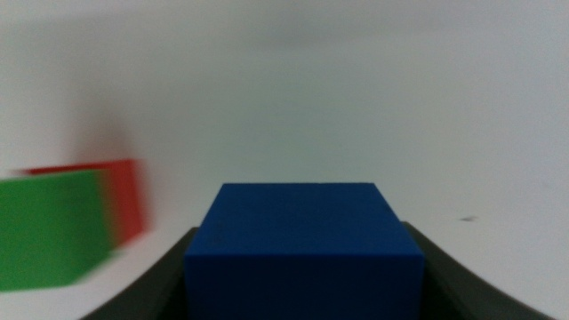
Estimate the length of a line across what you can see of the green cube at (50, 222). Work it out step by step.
Real size ≈ 4.9 cm
Edge pixels: (46, 174), (57, 286)
Size in the image = sqrt((57 - 46)^2 + (286 - 174)^2) = 113 px
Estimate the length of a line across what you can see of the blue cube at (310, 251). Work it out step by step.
Real size ≈ 5.7 cm
Edge pixels: (187, 251), (420, 251)
Size in the image = 420 - 187 = 233 px
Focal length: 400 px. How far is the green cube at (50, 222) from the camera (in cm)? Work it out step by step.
Depth = focal length * real size / size in the image = 400 * 4.9 / 113 = 17.3 cm
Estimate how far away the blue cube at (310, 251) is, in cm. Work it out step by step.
Depth = focal length * real size / size in the image = 400 * 5.7 / 233 = 9.8 cm
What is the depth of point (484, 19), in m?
0.266
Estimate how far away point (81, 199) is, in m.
0.199
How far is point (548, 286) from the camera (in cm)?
27.3
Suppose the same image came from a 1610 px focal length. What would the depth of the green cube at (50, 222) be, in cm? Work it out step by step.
Depth = focal length * real size / size in the image = 1610 * 4.9 / 113 = 69.8 cm
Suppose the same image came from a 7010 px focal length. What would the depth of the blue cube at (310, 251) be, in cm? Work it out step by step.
Depth = focal length * real size / size in the image = 7010 * 5.7 / 233 = 171.5 cm
